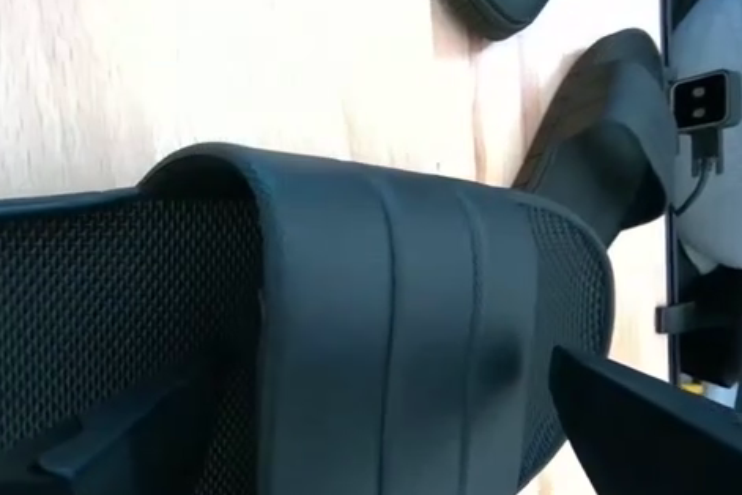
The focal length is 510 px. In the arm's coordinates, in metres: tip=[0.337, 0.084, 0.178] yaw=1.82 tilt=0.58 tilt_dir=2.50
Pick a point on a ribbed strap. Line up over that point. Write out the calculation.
Ribbed strap: pixel (407, 349)
Going straight down, the gripper lands at: (379, 364)
Gap right in the picture ≈ 0.000 m
Gap up in the picture ≈ 0.004 m
Picture right, in the arm's axes = (cos(yaw), sin(yaw)) = (cos(1.82), sin(1.82)) = (-0.247, 0.969)
Picture up, in the arm's axes = (-sin(yaw), cos(yaw)) = (-0.969, -0.247)
Move = gap right × picture right + gap up × picture up = 0.000 × (-0.247, 0.969) + 0.004 × (-0.969, -0.247) = (-0.004, -0.001) m
New position = tip + move = (0.337, 0.084) + (-0.004, -0.001) = (0.333, 0.083) m
Length of the move = √((-0.004)² + (-0.001)²) = 0.004 m
Already lined up (within 0.02 m)? 0.004 < 0.02, so yes
